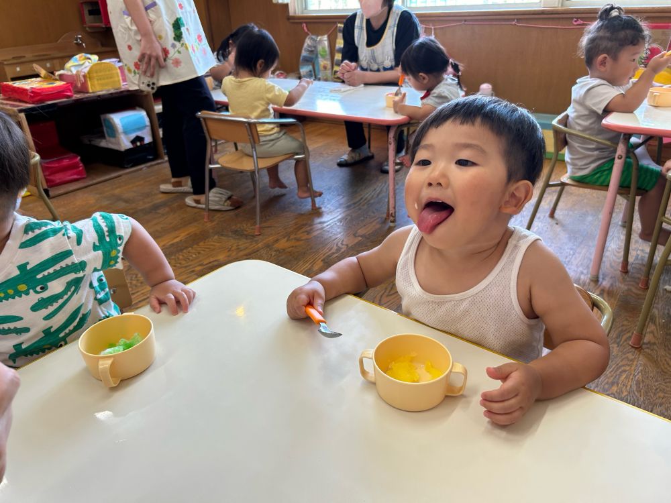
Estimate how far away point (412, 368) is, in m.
0.667
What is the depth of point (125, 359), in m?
0.748
